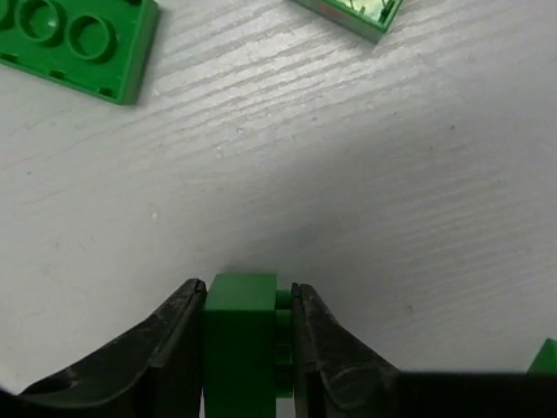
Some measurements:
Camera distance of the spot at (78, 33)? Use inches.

6.1 in

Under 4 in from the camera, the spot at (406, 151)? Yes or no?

no

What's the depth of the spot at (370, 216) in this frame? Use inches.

6.4 in

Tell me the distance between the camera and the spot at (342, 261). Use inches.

6.6 in

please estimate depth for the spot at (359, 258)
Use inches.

6.5 in

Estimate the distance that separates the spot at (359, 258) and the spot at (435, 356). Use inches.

1.7 in

